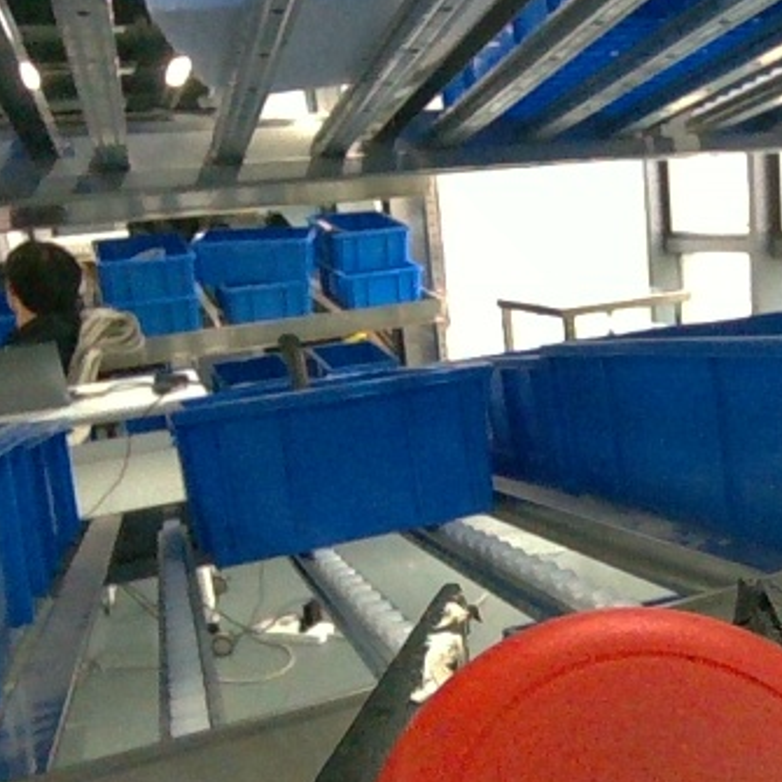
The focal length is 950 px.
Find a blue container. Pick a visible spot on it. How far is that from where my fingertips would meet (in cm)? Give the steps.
Where the fingertips would meet: at (605, 613), depth ~ 10.0 cm
Blue container: at (302, 470), depth ~ 99.6 cm
Ahead = object depth - fingertip depth = 99.6 - 10.0 = 89.6 cm
Right of the fingertips ~ -24.1 cm
Down from the fingertips ~ 5.2 cm
Distance = sqrt(ahead**2 + right**2 + down**2) = sqrt(89.6**2 + (-24.1)**2 + 5.2**2) = 92.9 cm
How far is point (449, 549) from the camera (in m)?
1.027
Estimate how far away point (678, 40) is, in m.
1.009
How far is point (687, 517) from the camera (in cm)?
83.3
